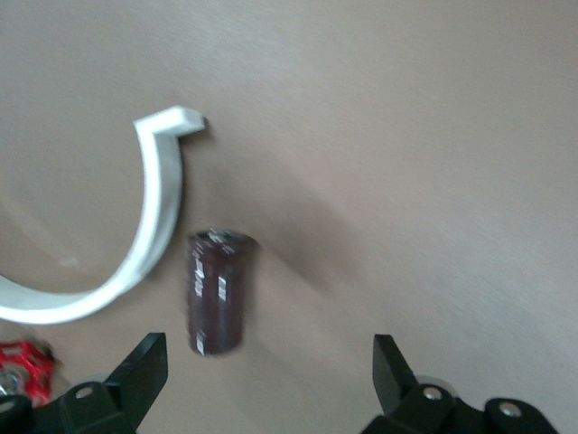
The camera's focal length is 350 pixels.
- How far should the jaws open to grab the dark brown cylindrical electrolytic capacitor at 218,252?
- Best guess: 28 mm.
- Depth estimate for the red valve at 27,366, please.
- Its depth is about 208 mm.
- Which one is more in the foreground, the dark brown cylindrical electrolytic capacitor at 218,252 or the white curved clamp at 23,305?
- Looks like the dark brown cylindrical electrolytic capacitor.
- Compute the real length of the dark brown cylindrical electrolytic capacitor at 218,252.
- Roughly 63 mm.
